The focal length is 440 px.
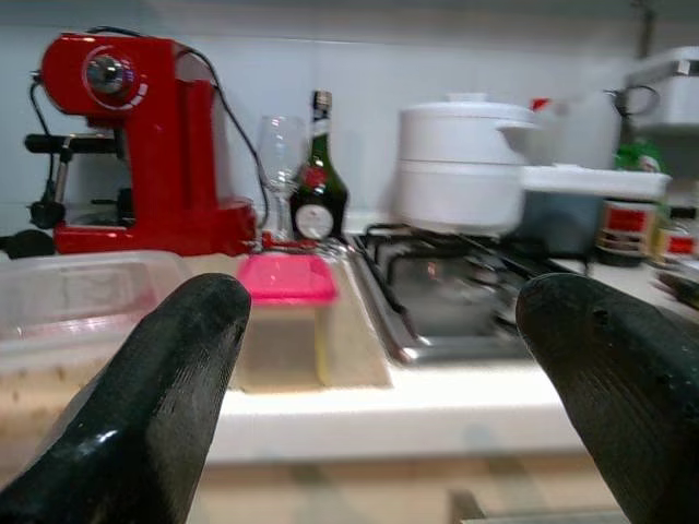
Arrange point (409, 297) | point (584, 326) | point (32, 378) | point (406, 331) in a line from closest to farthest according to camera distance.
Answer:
point (584, 326) < point (32, 378) < point (406, 331) < point (409, 297)

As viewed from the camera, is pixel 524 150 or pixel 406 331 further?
pixel 524 150

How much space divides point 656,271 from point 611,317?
67.0 cm

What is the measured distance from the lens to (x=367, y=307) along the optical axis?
1.402 ft

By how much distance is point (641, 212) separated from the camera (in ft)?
2.01

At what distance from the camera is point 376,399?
27.8 cm

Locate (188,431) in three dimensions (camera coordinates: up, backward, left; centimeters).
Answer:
(-2.8, -6.8, 2.4)

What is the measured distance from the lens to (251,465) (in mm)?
282

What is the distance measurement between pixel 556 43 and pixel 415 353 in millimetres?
742

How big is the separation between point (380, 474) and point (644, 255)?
54.6 centimetres

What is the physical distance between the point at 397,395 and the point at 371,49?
26.09 inches

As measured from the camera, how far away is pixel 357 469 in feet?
0.96

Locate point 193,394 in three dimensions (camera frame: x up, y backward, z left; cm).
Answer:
(-2.2, -7.0, 2.4)

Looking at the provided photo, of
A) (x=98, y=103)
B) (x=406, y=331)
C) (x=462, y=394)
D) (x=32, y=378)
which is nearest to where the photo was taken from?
(x=32, y=378)

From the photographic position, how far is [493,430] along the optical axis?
0.28 metres

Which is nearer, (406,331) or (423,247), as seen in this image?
(406,331)

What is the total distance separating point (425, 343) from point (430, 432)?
0.07 metres

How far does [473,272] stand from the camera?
0.49m

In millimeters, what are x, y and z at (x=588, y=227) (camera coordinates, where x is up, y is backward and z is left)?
(40, -661, -363)

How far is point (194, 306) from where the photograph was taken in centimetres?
8.0

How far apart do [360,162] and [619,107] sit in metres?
0.41

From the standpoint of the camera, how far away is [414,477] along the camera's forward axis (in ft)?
0.98

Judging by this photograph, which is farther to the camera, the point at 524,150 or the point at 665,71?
the point at 665,71
